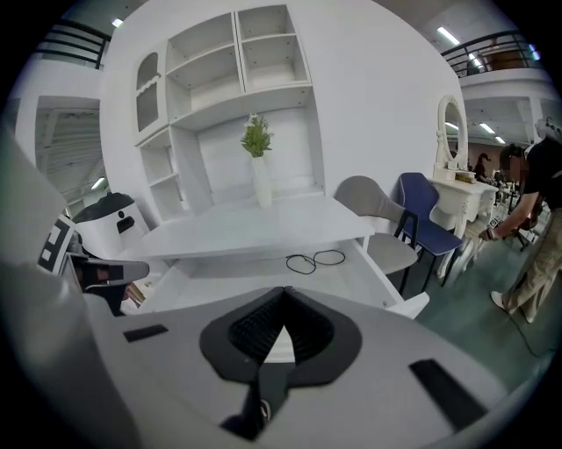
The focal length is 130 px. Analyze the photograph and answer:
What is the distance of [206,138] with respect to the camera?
0.67 meters

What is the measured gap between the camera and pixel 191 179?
2.021 feet

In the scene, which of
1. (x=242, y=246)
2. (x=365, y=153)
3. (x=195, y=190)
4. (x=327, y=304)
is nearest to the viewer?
(x=327, y=304)

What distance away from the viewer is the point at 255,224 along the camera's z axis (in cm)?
39.9

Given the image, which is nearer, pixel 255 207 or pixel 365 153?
pixel 255 207

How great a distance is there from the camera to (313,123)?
523 mm

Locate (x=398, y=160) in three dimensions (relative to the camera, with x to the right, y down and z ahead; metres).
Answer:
(0.826, -0.465, 0.720)

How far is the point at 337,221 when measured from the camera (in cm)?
34.2

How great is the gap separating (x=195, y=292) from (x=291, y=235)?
0.33 metres

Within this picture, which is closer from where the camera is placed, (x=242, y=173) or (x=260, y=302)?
(x=260, y=302)

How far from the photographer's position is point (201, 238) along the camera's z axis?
1.218 feet

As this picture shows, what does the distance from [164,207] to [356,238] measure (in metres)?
1.00

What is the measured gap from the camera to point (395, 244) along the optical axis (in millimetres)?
640

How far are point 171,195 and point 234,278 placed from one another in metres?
0.78

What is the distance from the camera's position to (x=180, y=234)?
0.43 metres

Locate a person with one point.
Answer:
(545, 256)

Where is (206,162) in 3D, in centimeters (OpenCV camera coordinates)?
(-48.3, -39.5, 73.4)

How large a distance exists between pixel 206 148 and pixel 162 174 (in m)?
0.34
